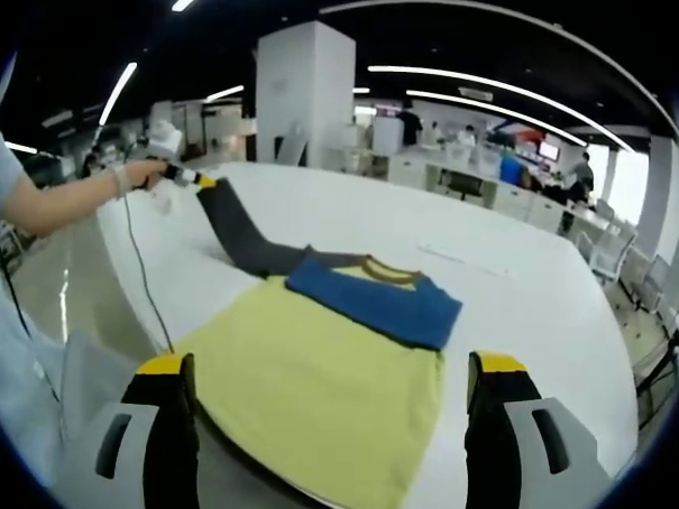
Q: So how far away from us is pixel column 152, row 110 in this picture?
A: The camera is 11.6 feet from pixel column 152, row 110.
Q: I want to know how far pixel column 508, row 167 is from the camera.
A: 6.0 feet.
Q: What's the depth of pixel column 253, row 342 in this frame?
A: Maybe 1.0 feet.
